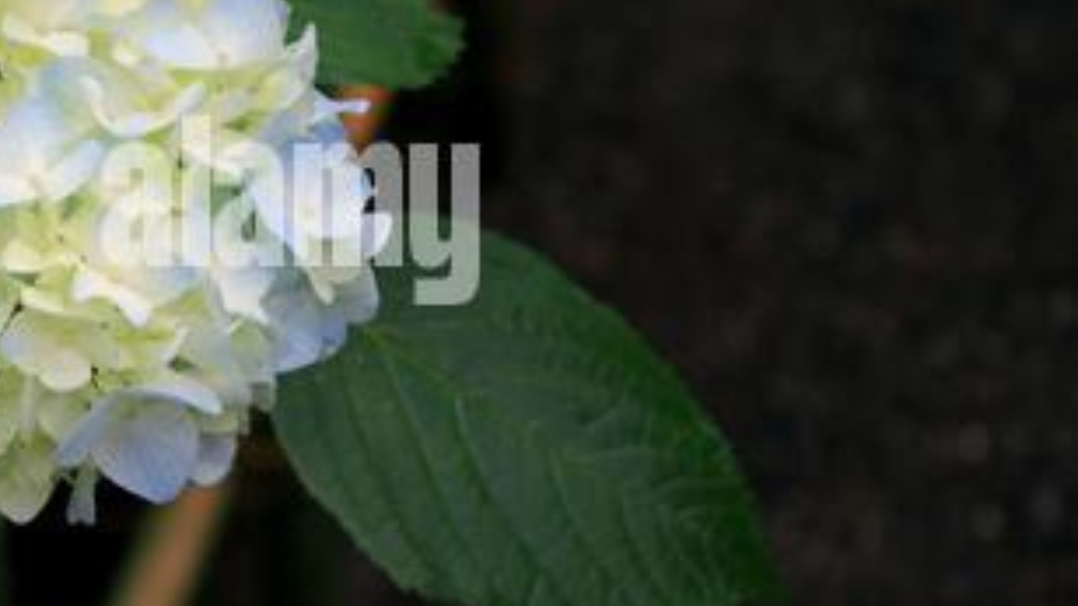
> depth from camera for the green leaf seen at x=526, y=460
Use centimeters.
88.6 cm
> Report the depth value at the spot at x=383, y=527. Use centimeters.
86.8 cm
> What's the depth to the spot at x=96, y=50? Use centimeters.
77.9 cm
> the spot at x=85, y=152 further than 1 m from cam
no
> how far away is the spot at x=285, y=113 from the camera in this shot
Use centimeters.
77.9 cm
